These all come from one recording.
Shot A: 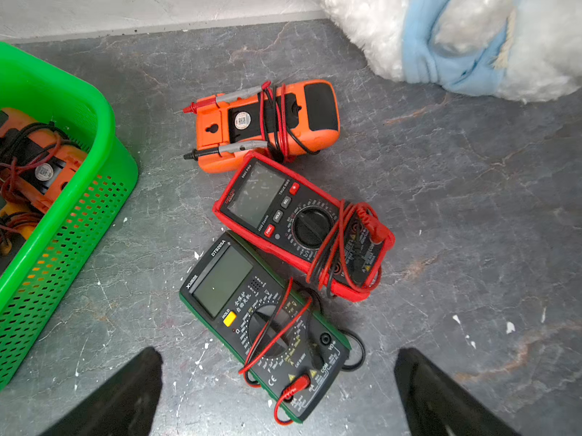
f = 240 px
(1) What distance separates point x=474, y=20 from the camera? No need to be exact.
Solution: Close to 187mm.
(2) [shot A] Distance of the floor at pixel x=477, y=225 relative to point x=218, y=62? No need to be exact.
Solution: approx 388mm
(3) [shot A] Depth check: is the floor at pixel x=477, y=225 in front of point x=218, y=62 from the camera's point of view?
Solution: yes
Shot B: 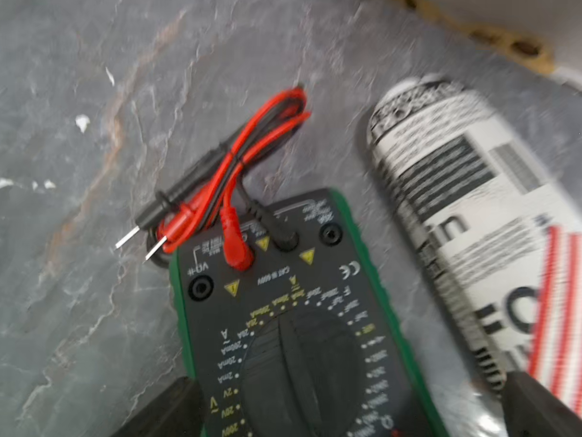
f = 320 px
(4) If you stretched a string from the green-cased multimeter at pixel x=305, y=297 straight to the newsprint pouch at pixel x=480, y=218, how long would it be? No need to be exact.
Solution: That's roughly 72mm.
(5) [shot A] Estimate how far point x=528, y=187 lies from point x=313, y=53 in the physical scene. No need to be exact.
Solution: Estimated: 300mm.
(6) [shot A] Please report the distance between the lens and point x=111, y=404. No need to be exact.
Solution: 65mm or so.
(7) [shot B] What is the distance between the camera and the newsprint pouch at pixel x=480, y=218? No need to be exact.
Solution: That's 110mm.
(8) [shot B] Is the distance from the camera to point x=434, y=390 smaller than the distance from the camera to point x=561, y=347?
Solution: no
